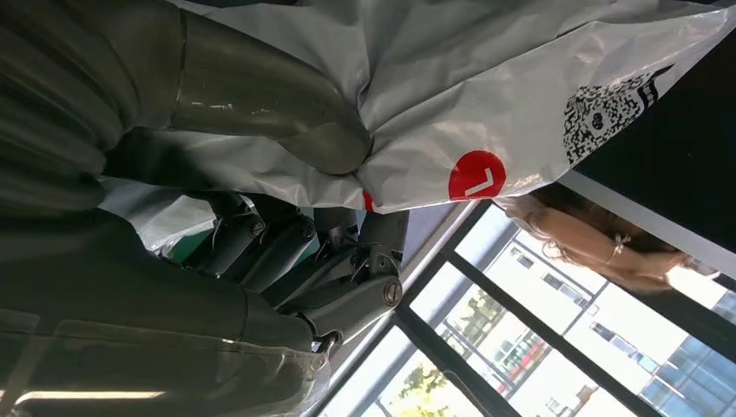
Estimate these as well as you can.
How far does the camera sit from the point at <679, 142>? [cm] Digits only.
20.2
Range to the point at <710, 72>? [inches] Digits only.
8.0
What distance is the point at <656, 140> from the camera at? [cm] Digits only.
20.9
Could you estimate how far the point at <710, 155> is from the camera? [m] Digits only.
0.193
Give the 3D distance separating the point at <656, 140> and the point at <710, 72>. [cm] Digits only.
4.4
